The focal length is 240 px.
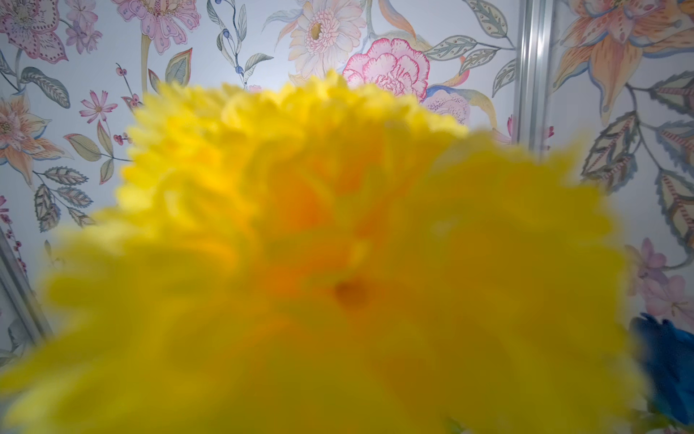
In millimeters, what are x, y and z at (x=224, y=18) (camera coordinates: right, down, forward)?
(-211, -326, 446)

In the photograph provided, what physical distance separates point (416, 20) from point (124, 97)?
581mm

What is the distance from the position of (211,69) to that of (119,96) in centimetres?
20.7

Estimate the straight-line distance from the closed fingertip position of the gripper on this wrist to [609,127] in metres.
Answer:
0.43

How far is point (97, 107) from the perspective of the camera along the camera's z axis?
1.640 feet

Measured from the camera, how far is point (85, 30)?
0.47 meters

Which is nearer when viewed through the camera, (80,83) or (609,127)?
(609,127)

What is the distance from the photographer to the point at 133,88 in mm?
485

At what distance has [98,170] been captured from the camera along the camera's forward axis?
20.84 inches

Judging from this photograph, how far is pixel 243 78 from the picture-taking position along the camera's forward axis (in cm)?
46.6

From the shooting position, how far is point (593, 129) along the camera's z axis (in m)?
0.33

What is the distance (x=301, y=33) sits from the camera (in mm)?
440

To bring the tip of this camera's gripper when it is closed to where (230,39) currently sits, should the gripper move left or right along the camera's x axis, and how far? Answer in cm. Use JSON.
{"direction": "left", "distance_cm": 20.4}

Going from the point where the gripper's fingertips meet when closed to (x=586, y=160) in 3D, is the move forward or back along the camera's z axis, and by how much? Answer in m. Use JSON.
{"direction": "forward", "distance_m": 0.250}

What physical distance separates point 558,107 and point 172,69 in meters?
0.69

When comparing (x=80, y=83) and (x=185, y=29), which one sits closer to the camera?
(x=185, y=29)

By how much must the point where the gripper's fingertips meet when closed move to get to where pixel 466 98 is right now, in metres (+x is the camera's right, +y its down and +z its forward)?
(0.233, -0.238, 0.347)

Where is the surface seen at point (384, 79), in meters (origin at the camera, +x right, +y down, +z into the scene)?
(0.084, -0.219, 0.443)

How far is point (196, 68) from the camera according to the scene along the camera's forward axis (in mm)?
467

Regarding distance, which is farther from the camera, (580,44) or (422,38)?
(422,38)

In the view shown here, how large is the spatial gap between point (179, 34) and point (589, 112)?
685 mm

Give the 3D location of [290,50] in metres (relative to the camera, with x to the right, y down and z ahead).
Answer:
(-0.090, -0.272, 0.449)

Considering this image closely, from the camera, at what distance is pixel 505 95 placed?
1.426 feet

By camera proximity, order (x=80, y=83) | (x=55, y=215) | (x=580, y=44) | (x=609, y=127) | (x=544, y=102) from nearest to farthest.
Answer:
(x=609, y=127) → (x=580, y=44) → (x=544, y=102) → (x=80, y=83) → (x=55, y=215)

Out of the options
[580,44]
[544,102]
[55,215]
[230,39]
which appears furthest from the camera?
[55,215]

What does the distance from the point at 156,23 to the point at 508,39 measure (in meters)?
0.64

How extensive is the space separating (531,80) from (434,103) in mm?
153
